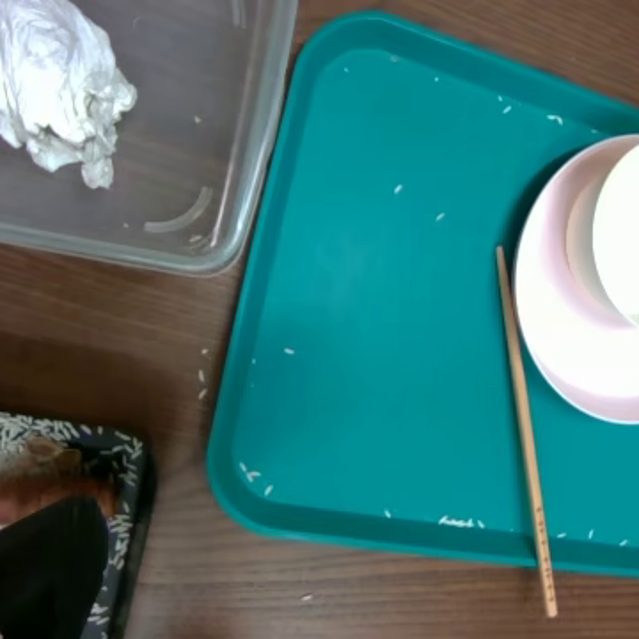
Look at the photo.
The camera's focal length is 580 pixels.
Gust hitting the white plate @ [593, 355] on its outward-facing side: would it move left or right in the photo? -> left
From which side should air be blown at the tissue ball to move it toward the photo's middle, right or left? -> left
